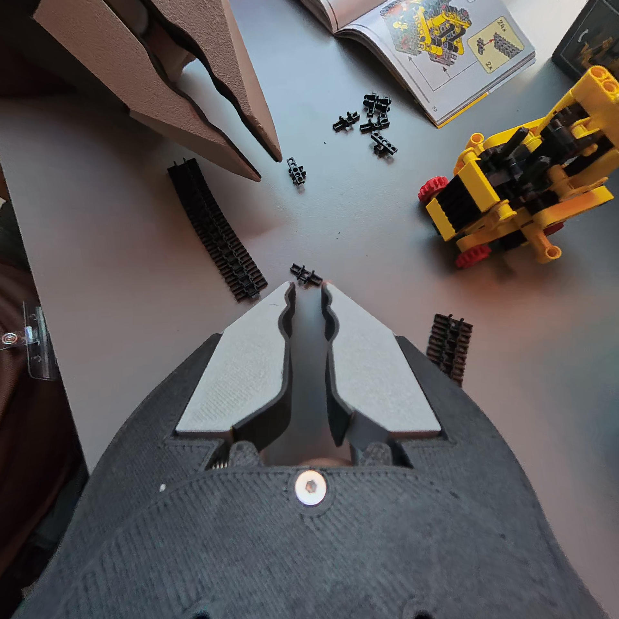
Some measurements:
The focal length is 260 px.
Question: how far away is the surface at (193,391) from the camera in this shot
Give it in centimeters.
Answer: 7.3cm

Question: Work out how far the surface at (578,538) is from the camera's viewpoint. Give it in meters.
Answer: 0.125m

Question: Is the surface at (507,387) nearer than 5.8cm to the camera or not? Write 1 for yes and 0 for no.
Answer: 0

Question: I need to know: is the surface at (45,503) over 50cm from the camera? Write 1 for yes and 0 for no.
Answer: 0

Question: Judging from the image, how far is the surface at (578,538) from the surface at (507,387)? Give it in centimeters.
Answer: 7.3cm

